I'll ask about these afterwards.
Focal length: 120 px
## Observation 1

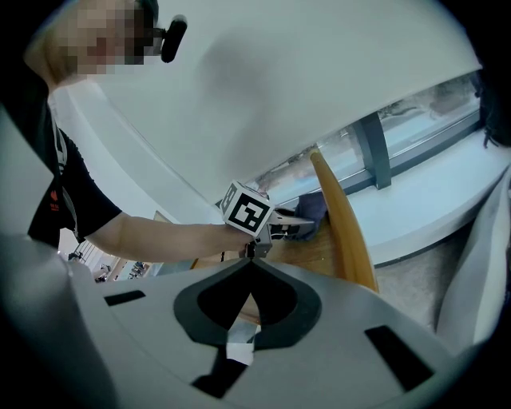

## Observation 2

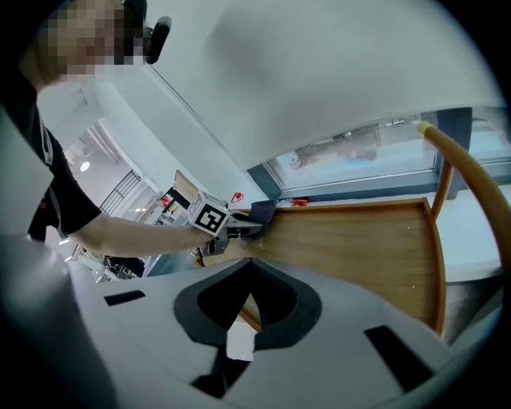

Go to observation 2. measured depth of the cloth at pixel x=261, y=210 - 14.3 inches
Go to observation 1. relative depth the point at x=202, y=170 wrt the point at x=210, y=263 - 4.6 inches
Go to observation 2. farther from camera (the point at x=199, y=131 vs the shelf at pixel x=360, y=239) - the point at x=199, y=131
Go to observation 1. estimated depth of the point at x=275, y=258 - 11.6 inches
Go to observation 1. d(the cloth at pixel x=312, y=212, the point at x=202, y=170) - 22.5 inches
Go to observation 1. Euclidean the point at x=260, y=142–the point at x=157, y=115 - 21.9 inches
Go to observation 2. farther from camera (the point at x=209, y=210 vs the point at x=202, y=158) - the point at x=202, y=158
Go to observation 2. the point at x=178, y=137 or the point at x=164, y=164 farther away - the point at x=164, y=164
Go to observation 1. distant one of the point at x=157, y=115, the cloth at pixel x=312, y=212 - the point at x=157, y=115
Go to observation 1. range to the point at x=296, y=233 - 9.8 inches
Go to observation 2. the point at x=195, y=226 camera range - 9.7 inches
